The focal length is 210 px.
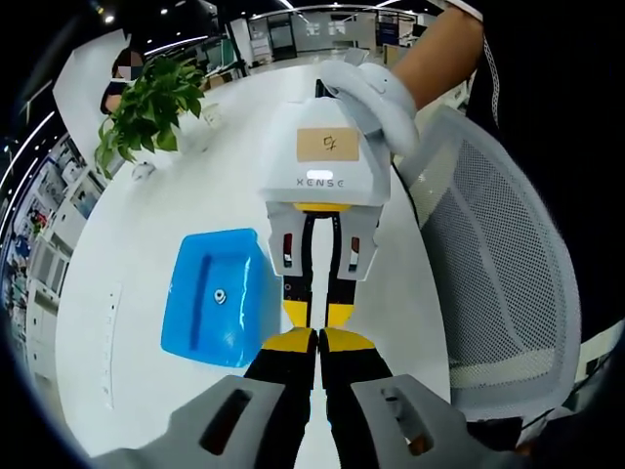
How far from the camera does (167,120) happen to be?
36.0 cm

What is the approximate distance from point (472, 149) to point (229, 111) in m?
0.825

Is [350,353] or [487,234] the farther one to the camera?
[487,234]

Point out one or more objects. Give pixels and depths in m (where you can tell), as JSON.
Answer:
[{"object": "blue container", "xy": [220, 294], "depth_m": 0.257}, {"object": "mesh chair", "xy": [498, 265]}]

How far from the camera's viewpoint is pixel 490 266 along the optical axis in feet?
0.642

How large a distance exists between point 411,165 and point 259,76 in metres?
1.342

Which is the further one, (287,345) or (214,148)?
(214,148)

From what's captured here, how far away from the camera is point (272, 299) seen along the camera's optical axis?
0.826ft

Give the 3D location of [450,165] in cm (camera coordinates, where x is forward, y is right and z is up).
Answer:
(27.4, 22.0, 11.5)

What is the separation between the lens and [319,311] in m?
0.238

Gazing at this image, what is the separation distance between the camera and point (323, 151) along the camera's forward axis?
0.078 metres

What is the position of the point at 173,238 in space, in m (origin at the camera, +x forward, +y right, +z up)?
(0.330, -0.277, -0.006)

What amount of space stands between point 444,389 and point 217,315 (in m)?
0.308

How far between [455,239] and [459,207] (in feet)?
0.170

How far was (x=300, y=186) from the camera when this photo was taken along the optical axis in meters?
0.081

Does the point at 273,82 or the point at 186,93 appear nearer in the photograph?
the point at 186,93

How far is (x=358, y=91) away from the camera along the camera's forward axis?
0.070m

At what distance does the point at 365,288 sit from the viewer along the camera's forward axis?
247 millimetres
